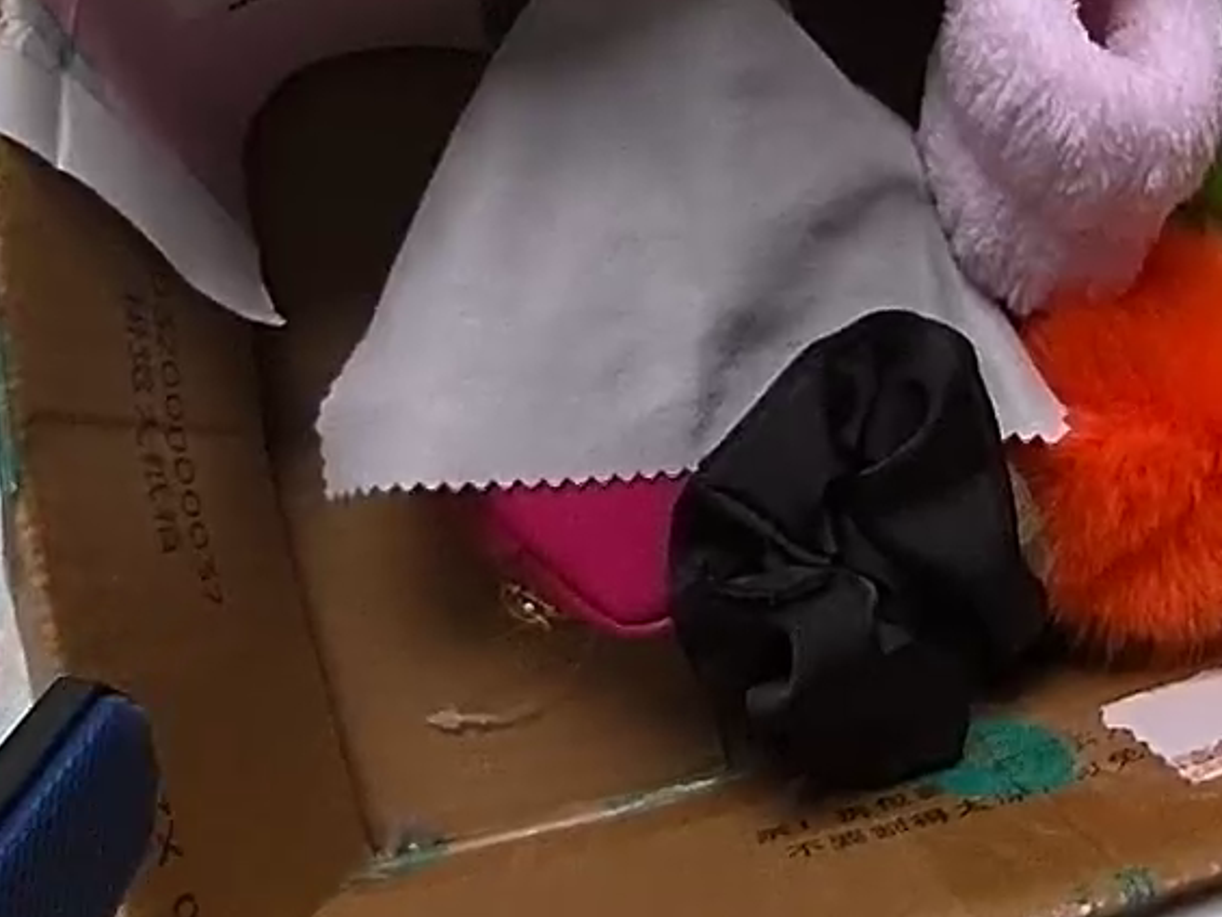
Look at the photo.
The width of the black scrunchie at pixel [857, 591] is 6 cm.
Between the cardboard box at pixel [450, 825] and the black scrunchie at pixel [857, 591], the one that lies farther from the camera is the cardboard box.
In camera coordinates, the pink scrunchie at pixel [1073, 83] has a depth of 19 cm.
